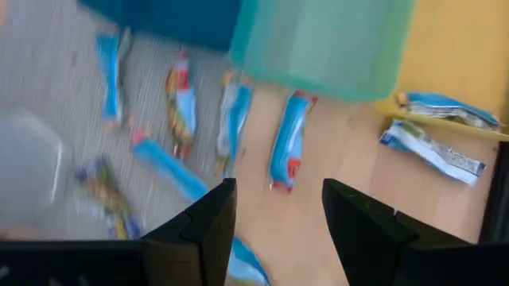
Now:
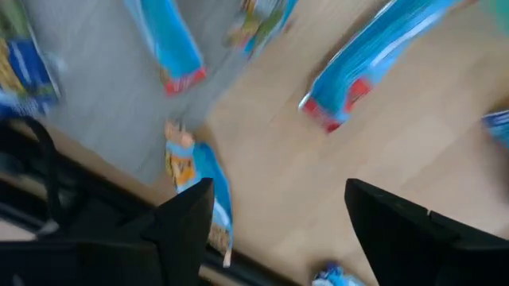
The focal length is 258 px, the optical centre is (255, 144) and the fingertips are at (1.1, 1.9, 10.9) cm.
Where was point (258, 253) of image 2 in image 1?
out of view
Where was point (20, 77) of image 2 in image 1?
[128, 232]
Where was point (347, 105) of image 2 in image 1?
[289, 174]
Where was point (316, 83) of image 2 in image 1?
[270, 171]
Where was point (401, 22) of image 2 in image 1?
[289, 126]
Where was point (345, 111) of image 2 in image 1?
[290, 177]
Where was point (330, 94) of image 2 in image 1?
[278, 173]
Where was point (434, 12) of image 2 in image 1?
[300, 116]
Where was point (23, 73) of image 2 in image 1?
[129, 231]
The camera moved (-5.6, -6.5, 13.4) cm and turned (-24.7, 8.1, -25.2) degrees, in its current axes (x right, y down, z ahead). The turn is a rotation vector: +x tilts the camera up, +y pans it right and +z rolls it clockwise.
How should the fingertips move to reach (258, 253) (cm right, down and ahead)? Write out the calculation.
Match in image 1: out of view, so can't triangulate
Estimated depth: about 25.9 cm
Right of the camera: about 0.3 cm
Down from the camera: about 11.1 cm
From the fingertips = (right, down, depth) - fingertips = (0.3, 11.1, 25.9) - (1.1, 1.9, 10.9) = (-0.8, 9.2, 15.0) cm
Between the fingers? no
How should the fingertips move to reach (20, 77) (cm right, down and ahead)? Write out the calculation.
Match in image 1: (128, 232)
Lens distortion: small
Without the rotation = (128, 232) rotated by (24.7, -8.1, 25.2) degrees = (77, 48)
Disparity in x = 77 - 20 = 57 px
Pixels from centre = 77 - 255 = -178 px
Depth = (focal length * move right - pixels from centre * move ahead) / disparity = (258 * (-5.6) - (-178) * 13.4) / 57 = (-1444.8 - (-2385.2)) / 57 = 940.4 / 57 = 16.5 cm
Right of the camera: about -15.2 cm
Down from the camera: about -4.3 cm
From the fingertips = (right, down, depth) - fingertips = (-15.2, -4.3, 16.5) - (1.1, 1.9, 10.9) = (-16.3, -6.2, 5.6) cm
Between the fingers? no
